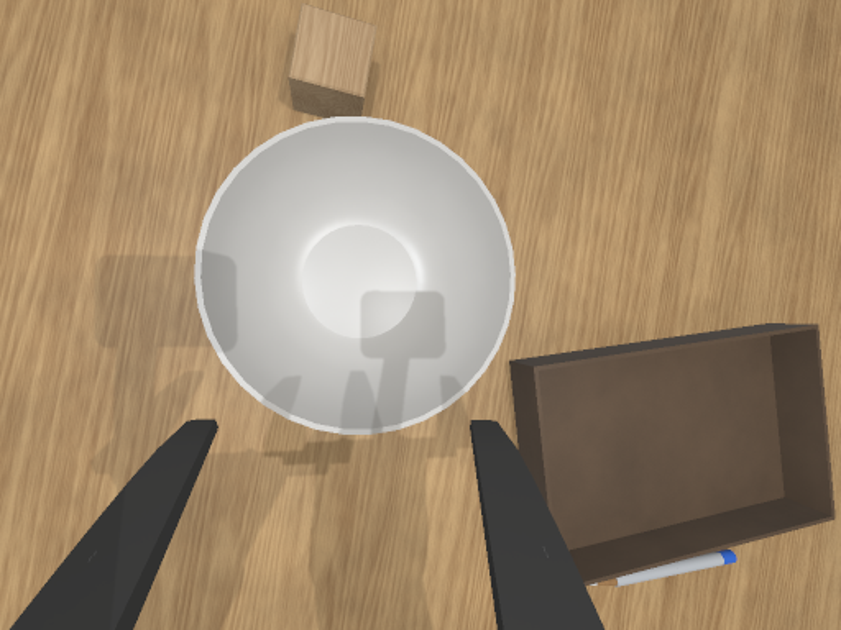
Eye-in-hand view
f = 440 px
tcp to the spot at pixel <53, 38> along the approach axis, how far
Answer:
I'd say 20.9 centimetres.
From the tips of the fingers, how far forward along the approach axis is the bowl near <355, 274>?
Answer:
15.4 centimetres forward.
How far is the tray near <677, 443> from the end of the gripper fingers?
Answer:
About 30.1 centimetres.
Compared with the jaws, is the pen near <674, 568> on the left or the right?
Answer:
right
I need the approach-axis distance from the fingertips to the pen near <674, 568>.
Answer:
6.0 centimetres.
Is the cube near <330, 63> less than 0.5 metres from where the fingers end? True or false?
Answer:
True.
